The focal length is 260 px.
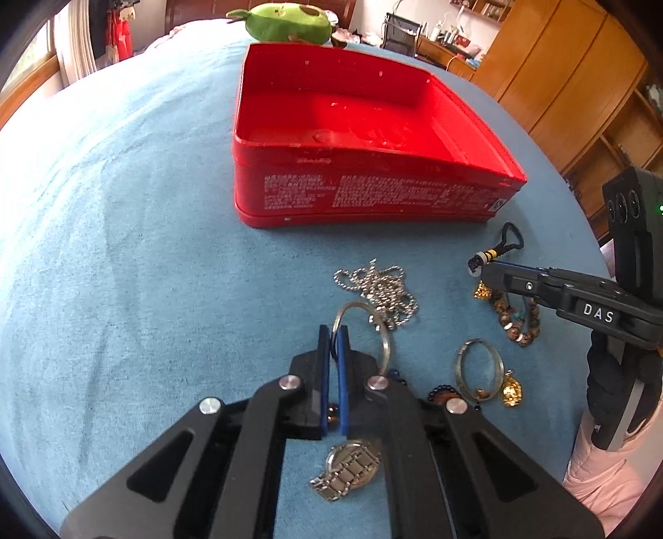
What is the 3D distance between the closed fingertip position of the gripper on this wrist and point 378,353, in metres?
0.029

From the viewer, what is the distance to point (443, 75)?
48.4 cm

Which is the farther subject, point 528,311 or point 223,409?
point 528,311

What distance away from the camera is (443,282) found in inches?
6.66

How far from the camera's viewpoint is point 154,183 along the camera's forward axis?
14.8 cm

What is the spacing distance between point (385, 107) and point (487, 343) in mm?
290

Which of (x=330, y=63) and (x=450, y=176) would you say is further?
(x=330, y=63)

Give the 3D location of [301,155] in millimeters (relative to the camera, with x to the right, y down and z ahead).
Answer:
(-15, -54, 108)

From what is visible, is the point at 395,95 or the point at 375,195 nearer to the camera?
the point at 375,195

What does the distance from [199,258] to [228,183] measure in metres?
0.062

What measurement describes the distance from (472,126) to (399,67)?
129 mm

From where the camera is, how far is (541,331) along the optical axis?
0.585 feet

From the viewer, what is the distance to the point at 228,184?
162 mm

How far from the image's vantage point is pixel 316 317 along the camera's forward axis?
13.8cm

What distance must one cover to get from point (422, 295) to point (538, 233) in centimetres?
23.2

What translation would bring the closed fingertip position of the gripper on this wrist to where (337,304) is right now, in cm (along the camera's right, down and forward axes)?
(0.3, -1.7, 1.3)

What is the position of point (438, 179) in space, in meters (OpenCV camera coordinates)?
(0.066, -0.059, 0.142)

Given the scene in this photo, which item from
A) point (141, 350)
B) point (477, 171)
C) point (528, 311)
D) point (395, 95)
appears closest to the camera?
point (141, 350)

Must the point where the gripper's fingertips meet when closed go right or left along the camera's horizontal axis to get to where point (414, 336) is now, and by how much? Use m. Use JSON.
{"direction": "right", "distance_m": 0.050}

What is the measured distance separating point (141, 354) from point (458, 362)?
19.0cm

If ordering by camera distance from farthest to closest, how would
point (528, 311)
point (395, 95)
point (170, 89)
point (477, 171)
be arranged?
1. point (395, 95)
2. point (170, 89)
3. point (528, 311)
4. point (477, 171)

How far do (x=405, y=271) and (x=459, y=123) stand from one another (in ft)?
0.697

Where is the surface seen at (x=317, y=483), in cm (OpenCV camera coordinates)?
(-0.8, 10.5, 9.5)

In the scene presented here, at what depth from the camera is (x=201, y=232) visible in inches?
5.58

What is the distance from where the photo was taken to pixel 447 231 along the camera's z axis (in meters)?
0.194

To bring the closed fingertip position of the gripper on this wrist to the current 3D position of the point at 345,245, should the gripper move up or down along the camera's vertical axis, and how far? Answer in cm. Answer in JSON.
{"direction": "up", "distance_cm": 5.3}

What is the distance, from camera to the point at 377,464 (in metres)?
0.102
